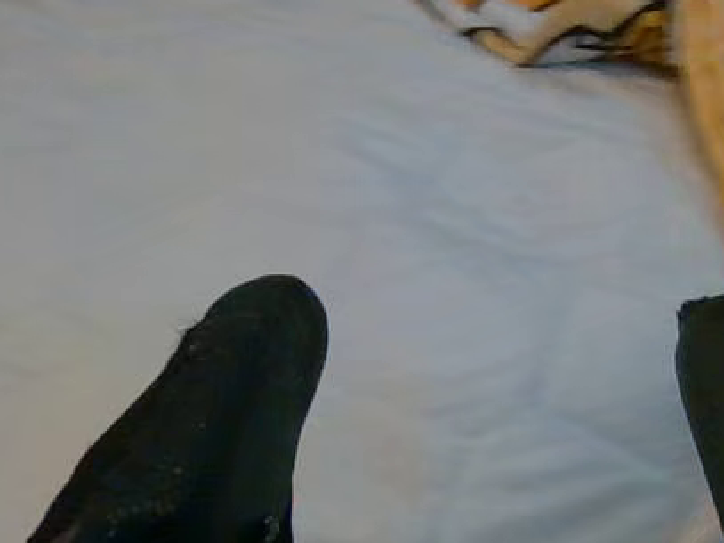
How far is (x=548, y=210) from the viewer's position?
1.236 feet

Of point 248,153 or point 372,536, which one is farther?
point 248,153

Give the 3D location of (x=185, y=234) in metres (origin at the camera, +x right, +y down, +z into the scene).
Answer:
(-0.091, -0.019, 0.391)

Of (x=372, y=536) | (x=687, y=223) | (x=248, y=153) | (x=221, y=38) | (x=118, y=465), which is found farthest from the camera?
(x=221, y=38)

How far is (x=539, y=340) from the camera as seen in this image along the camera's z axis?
1.071 feet

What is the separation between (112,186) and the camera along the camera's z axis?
0.426 metres

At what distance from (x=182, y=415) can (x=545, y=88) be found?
0.418 metres

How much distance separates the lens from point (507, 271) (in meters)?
0.352

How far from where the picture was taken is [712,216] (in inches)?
14.02

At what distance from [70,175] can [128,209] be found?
0.171 feet

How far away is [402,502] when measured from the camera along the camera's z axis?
290 mm

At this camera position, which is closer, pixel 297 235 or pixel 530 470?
pixel 530 470

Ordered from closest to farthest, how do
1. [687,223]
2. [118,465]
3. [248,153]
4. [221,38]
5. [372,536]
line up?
[118,465], [372,536], [687,223], [248,153], [221,38]

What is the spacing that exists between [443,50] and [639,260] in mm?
218

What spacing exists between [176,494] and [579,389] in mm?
276

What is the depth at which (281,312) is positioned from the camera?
90mm

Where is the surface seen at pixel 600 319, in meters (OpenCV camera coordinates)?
(0.112, 0.023, 0.330)

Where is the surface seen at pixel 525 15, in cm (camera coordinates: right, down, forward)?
(11.4, -17.8, 49.3)

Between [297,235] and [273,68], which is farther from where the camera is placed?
[273,68]

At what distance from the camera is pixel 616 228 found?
14.25 inches

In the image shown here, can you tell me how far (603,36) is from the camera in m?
0.430

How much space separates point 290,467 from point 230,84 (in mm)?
434
